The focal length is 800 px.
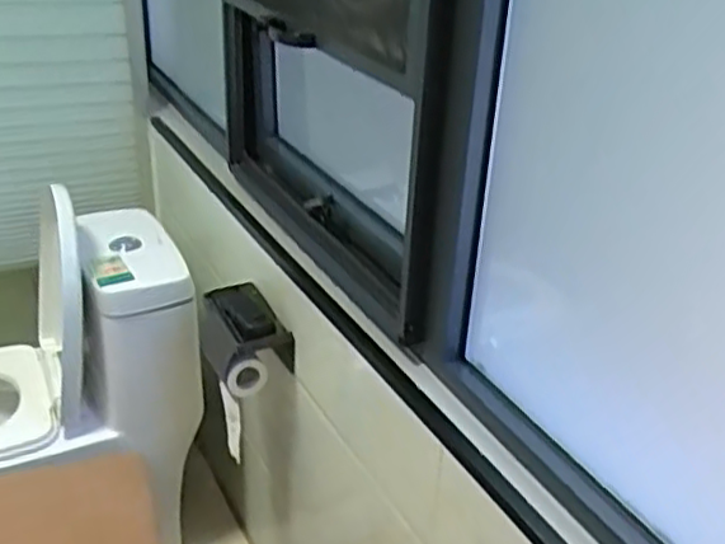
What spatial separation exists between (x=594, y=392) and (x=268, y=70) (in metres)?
0.79

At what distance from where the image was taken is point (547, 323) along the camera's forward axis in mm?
932

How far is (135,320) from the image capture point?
4.667ft

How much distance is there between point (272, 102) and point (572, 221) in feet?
2.27

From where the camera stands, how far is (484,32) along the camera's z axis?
2.550 feet

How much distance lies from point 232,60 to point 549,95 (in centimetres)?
69.5

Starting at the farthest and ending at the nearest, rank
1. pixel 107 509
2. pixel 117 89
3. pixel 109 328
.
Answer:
pixel 117 89 → pixel 109 328 → pixel 107 509

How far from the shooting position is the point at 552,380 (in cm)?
94.4

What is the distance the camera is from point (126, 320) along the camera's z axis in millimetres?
1419

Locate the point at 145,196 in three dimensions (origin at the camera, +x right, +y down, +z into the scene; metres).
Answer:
(-0.542, -0.189, 2.017)

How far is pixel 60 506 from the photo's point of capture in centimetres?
129.2

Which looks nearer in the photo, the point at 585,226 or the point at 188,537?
the point at 585,226

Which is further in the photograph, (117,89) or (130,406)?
(117,89)

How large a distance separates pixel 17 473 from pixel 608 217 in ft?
3.42

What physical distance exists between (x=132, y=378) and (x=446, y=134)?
3.079ft

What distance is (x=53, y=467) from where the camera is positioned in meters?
1.36

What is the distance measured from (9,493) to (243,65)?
2.615ft

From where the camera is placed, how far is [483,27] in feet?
2.55

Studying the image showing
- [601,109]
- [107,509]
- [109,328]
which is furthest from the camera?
[109,328]

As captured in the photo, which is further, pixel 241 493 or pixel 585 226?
pixel 241 493

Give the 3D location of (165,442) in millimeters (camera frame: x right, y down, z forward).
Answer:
(-412, 358, 1691)

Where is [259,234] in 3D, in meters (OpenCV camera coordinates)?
(-0.180, -0.066, 1.411)

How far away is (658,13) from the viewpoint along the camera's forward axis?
0.83 m
